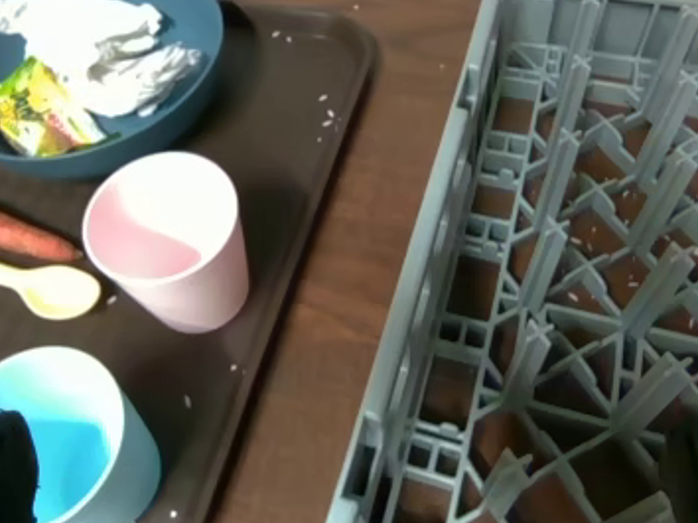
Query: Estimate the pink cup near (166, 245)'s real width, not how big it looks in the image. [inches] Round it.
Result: 4
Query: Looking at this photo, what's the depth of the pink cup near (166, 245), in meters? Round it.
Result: 0.36
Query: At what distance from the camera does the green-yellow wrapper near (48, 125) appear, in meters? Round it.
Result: 0.45
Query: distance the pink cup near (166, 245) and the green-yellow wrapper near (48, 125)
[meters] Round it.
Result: 0.17
